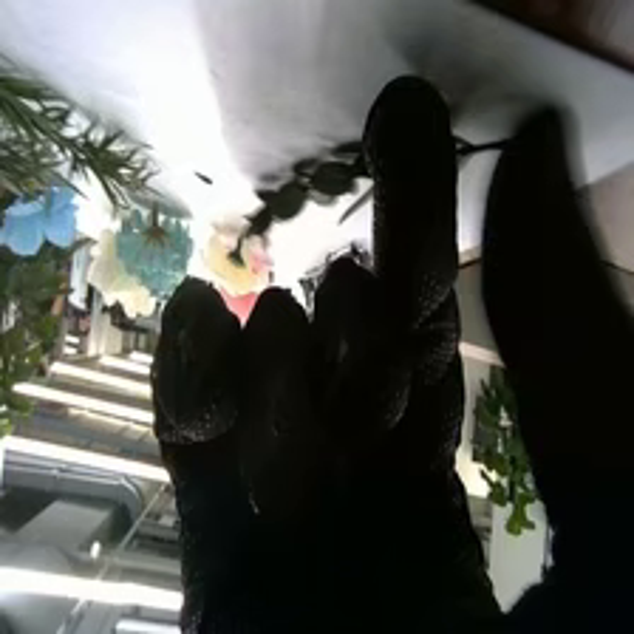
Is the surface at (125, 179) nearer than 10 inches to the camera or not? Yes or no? yes
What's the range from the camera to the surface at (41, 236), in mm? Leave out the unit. 209
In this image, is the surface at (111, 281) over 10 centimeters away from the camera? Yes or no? yes
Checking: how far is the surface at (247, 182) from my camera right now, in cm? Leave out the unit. 15.5
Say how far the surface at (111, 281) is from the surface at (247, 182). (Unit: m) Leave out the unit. 0.168
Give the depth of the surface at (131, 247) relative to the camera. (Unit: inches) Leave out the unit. 8.2
